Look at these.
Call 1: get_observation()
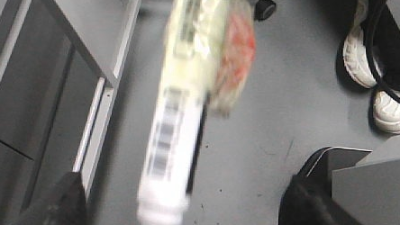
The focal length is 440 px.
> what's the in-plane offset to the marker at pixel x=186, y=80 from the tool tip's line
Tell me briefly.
About 0.1 centimetres right and 3.1 centimetres up.
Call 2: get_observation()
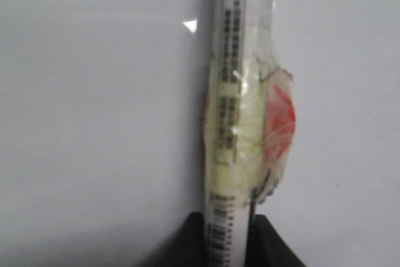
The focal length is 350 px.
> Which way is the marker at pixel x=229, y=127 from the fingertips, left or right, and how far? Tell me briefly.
It comes to 0.1 centimetres right.
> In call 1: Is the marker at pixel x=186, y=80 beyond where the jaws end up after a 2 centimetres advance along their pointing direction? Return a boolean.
False
